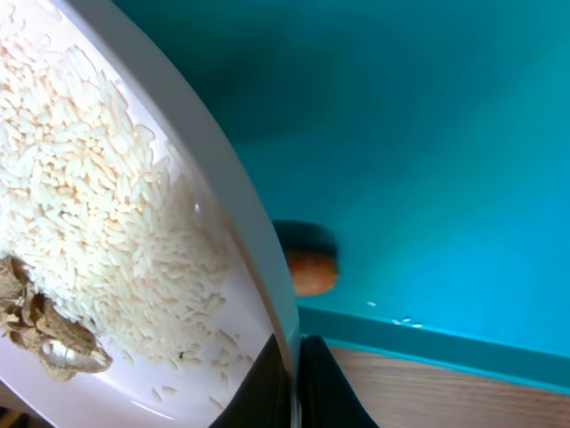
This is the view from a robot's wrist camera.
depth check: point [551, 319] vs point [372, 46], which is farther
=> point [551, 319]
How far does point [320, 62] lie from the point of view of this shot?
=> approx. 7.5 inches
is point [348, 313] nearer to camera compared to point [559, 227]
Yes or no?
=> no
Point [304, 105] and point [299, 243]: how much farther off is the second one?
=> approx. 1.7 inches
